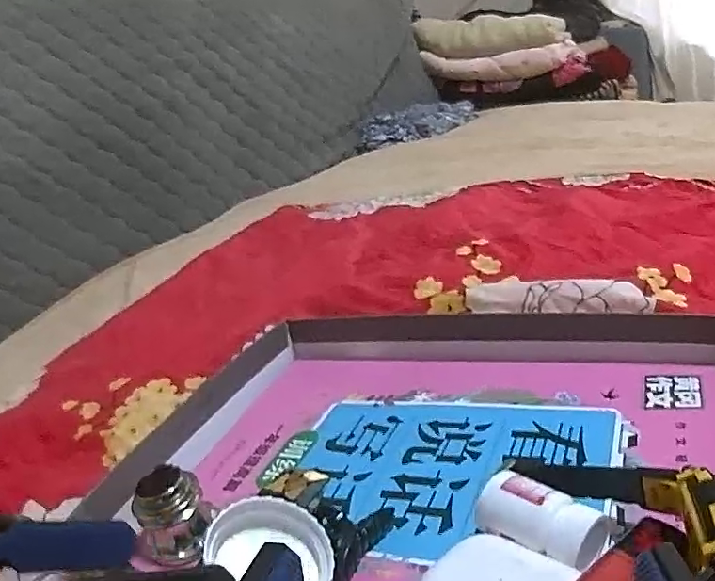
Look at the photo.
1. Need the farther of the surface at x=156, y=379 and the surface at x=465, y=490 from the camera.
surface at x=156, y=379
2. If I'm looking through this camera, how far away is the surface at x=573, y=473, in mm? Just the number.
207
3. Camera distance of the surface at x=50, y=326, in mm? Just the number.
702
4. How far is the surface at x=476, y=76 to the surface at x=573, y=473, in mm? Just the number.
1879
5. Depth estimate for the surface at x=476, y=76, please. Use mm. Just the number.
1876
6. What distance is the surface at x=535, y=516 from the camera at, in mm? Just the number.
185
